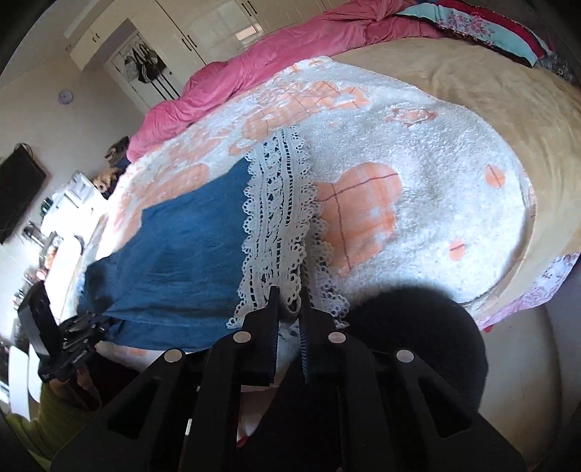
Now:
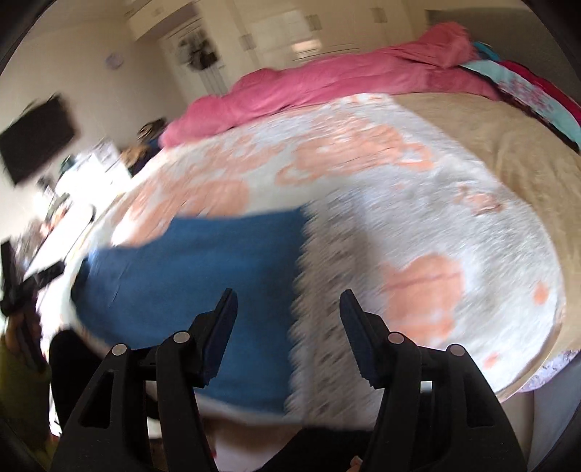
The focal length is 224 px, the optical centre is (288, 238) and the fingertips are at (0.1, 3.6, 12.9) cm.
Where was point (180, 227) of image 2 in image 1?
[151, 216]
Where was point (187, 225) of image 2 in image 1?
[159, 213]
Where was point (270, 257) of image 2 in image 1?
[220, 203]
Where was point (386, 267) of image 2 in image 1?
[319, 184]
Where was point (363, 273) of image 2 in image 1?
[298, 193]
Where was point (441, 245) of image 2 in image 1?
[370, 155]
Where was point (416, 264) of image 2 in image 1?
[347, 175]
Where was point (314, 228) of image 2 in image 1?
[253, 169]
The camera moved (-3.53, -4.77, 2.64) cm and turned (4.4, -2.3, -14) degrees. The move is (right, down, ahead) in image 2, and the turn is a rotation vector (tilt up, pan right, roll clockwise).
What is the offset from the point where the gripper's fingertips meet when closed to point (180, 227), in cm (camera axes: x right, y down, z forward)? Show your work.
In image 1: (151, 216)
Lens distortion: too large to triangulate
Depth by eye ≈ 31.7 cm
Right of the camera ≈ -16.8 cm
Down from the camera ≈ -1.8 cm
Offset = (right, down, depth) - fingertips = (-16.8, -1.8, 31.7) - (0.1, 3.6, 12.9) = (-16.9, -5.4, 18.8) cm
Between the fingers? no
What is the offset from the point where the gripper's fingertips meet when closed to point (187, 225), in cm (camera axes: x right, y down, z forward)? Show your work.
In image 1: (159, 213)
Lens distortion: too large to triangulate
Depth by eye ≈ 31.3 cm
Right of the camera ≈ -15.4 cm
Down from the camera ≈ -2.0 cm
Offset = (right, down, depth) - fingertips = (-15.4, -2.0, 31.3) - (0.1, 3.6, 12.9) = (-15.5, -5.6, 18.4) cm
Between the fingers? no
